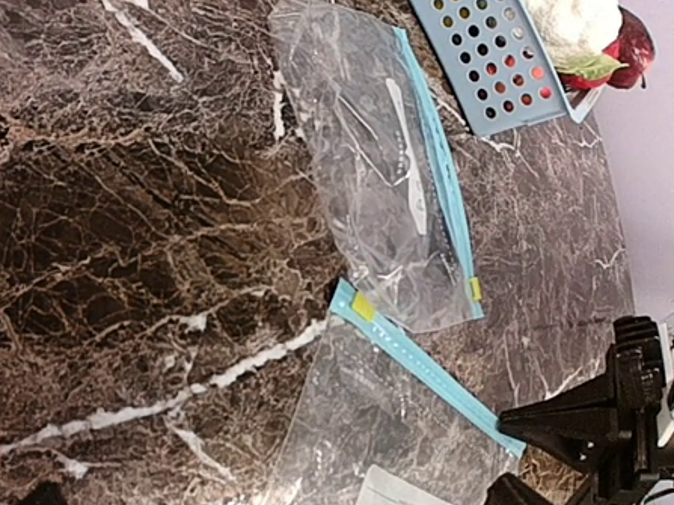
<question>Is the spot at column 335, row 272 at less than 0.15 metres from the camera?</question>
<answer>no</answer>
<question>What's the depth to the spot at column 621, row 15 (m)?</question>
<answer>Approximately 0.394 metres.</answer>
<question>What distance separates the spot at column 427, row 62 from the camera (m)?</question>
<answer>The depth is 0.361 metres.</answer>
<question>From the camera, how far is the spot at column 210, row 469 (m)?</question>
<answer>The spot at column 210, row 469 sits about 0.182 metres away.</answer>
<question>Report the depth difference of the spot at column 436, row 404 with respect to the spot at column 122, row 41. Answer in m.</question>
<answer>0.104 metres behind.</answer>
<question>Are the camera and the spot at column 150, row 412 separated by more than 0.21 metres?</question>
<answer>no</answer>
<question>How far is it from the spot at column 621, row 15 over to the spot at column 150, row 412 (m)?</question>
<answer>They're about 0.483 metres apart.</answer>
